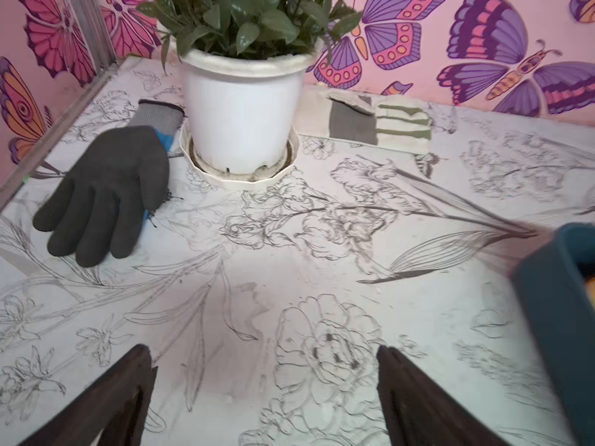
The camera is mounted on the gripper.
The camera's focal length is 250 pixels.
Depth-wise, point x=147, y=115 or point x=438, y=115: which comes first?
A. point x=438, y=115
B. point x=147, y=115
B
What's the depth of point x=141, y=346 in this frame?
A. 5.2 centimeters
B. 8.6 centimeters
B
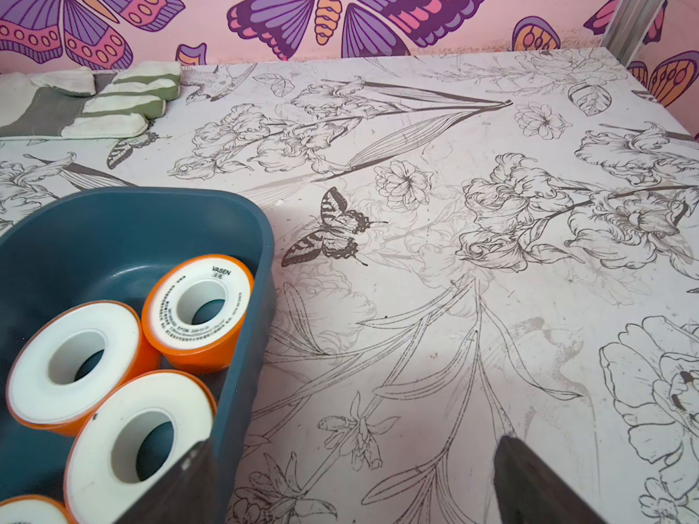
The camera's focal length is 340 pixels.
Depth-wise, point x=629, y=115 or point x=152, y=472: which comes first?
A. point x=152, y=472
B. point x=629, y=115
A
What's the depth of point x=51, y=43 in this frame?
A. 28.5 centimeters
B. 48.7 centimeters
B
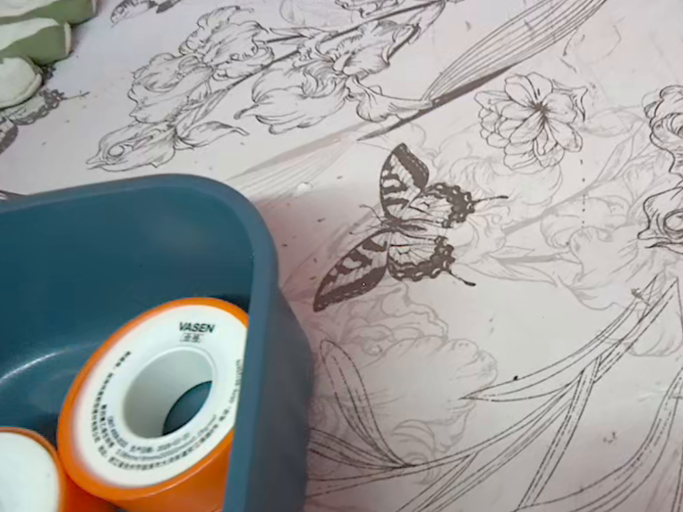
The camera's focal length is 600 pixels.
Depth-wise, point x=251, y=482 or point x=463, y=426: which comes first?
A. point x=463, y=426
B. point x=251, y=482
B
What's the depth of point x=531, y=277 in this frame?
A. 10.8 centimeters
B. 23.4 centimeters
B
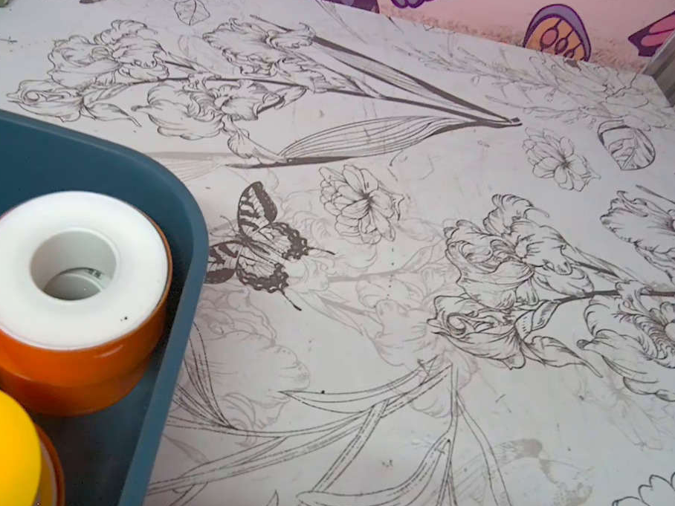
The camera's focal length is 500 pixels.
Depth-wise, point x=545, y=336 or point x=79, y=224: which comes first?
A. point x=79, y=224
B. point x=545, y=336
A
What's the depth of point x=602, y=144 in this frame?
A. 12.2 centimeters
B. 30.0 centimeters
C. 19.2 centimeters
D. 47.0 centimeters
D
